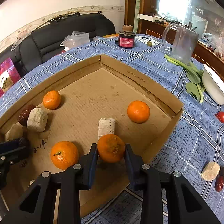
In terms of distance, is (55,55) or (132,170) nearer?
(132,170)

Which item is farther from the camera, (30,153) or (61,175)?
(30,153)

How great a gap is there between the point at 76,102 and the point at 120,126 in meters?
0.087

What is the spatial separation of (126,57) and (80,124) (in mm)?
239

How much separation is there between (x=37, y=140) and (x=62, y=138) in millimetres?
47

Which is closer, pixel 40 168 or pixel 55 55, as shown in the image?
pixel 40 168

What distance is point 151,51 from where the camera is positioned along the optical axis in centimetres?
33.1

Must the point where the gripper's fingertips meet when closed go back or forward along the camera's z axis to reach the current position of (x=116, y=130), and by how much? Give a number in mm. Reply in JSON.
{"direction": "forward", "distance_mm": 24}

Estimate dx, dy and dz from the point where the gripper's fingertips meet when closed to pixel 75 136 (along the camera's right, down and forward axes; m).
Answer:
(-0.051, -0.011, 0.017)

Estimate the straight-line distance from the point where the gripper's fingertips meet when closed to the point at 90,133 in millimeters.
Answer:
38

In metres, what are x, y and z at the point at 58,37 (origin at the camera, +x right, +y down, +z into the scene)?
(-0.500, -0.727, 0.738)

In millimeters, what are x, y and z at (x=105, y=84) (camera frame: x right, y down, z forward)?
(-14, -56, 208)

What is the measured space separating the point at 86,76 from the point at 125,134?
0.157 m

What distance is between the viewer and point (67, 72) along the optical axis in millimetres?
192

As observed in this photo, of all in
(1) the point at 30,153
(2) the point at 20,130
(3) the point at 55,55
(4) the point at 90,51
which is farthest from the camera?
(3) the point at 55,55

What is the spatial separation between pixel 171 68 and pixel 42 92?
0.344 meters

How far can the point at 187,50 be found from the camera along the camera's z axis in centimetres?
24.3

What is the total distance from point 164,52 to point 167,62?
0.283 ft

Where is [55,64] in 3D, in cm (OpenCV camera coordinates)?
(-16.6, -14.3, 25.9)

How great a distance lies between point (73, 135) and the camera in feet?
0.472

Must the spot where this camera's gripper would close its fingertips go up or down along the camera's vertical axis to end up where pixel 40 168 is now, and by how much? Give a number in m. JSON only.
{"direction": "down", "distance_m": 0.034}

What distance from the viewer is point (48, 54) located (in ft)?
2.509

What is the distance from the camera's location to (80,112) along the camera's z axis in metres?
0.167

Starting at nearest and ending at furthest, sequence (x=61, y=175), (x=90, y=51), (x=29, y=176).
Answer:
(x=61, y=175), (x=29, y=176), (x=90, y=51)

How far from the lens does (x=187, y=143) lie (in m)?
0.140

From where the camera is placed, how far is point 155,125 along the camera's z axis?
157 mm

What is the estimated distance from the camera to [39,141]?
13.3 cm
